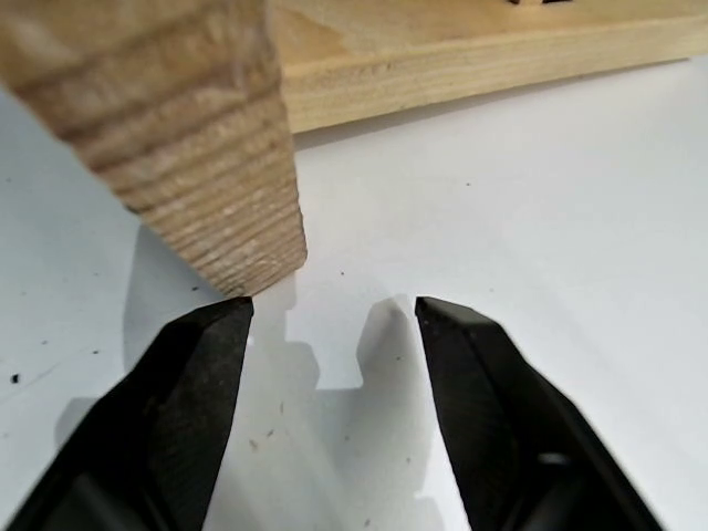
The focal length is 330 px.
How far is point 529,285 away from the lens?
130 mm

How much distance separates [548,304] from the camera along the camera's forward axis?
0.13 metres

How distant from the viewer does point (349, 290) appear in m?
0.12

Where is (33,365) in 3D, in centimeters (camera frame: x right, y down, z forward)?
(-9.3, 2.4, 9.8)

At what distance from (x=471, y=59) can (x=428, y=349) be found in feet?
0.36

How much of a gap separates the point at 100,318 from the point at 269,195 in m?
0.07

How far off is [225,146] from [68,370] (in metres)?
0.09

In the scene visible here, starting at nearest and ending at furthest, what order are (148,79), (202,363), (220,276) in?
(148,79) < (202,363) < (220,276)

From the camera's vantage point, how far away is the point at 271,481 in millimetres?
94

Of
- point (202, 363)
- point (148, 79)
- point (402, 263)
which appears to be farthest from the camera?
point (402, 263)

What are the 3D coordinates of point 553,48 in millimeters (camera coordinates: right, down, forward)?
(85, -97, 137)

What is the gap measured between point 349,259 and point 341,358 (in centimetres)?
3.7

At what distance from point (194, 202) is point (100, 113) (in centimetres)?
2.2

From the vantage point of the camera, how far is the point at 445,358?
0.266 feet

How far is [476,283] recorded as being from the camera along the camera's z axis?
0.13m

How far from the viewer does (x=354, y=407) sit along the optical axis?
10.4cm

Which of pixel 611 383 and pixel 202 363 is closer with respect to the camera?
pixel 202 363

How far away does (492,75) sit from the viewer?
13.5cm

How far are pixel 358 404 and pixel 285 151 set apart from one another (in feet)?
0.25

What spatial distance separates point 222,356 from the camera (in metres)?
0.08

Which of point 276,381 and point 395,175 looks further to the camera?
point 395,175

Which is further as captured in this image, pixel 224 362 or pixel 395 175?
pixel 395 175

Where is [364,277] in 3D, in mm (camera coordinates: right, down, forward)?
(6, -3, 121)
